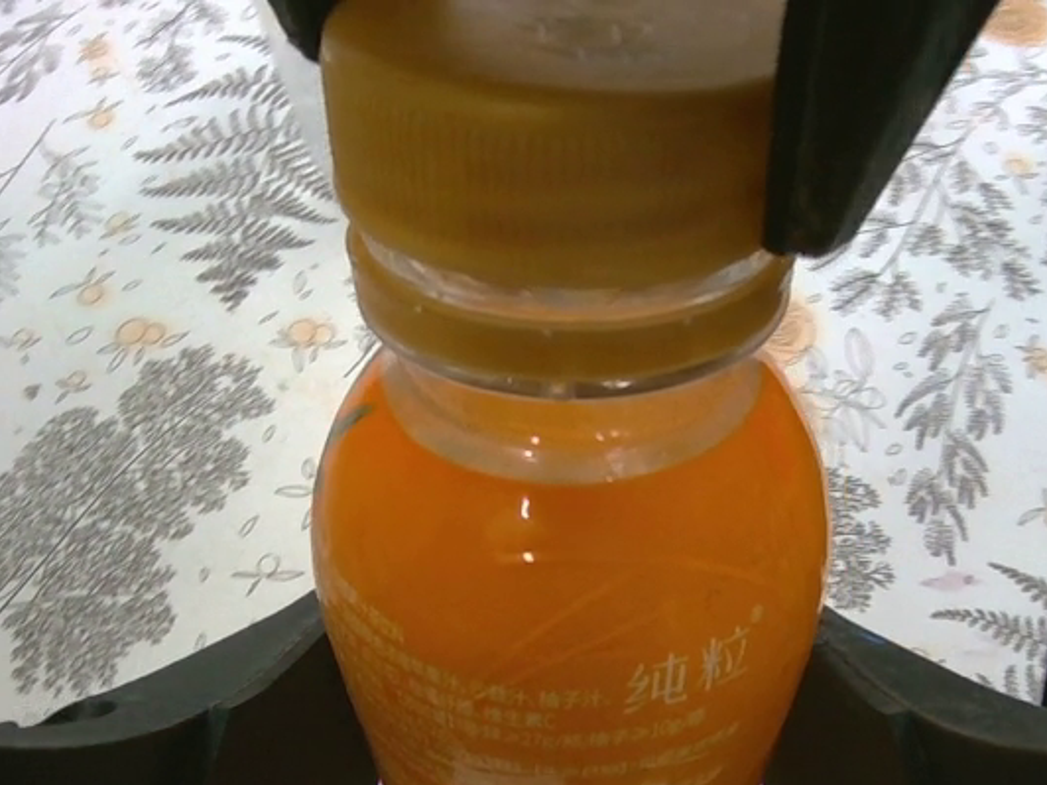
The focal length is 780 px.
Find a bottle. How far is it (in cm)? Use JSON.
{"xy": [573, 512], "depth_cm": 6.8}
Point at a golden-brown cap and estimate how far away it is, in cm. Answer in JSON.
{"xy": [524, 142], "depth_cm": 5.0}
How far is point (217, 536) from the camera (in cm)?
24.2
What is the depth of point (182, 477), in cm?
25.0
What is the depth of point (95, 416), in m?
0.257
